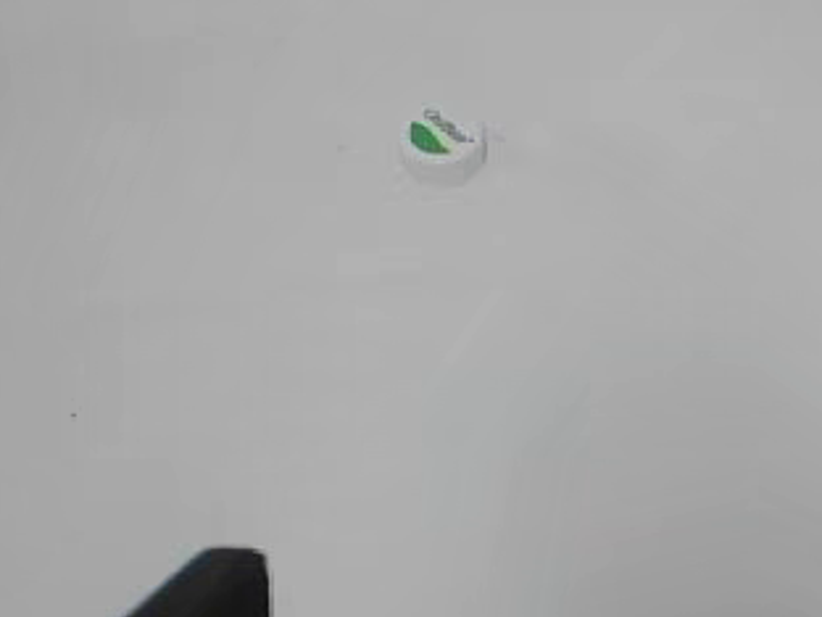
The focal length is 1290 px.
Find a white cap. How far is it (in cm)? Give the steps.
Pixel: (441, 146)
Edge pixels: (401, 146), (486, 146)
Size in pixels = 486 − 401 = 85 px
True size ≈ 3.0 cm
Depth = focal length × true size / size in pixels = 1290 × 3.0 / 85 = 45.5 cm
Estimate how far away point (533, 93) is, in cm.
49.7
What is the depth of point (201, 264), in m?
0.444
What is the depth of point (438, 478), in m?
0.396
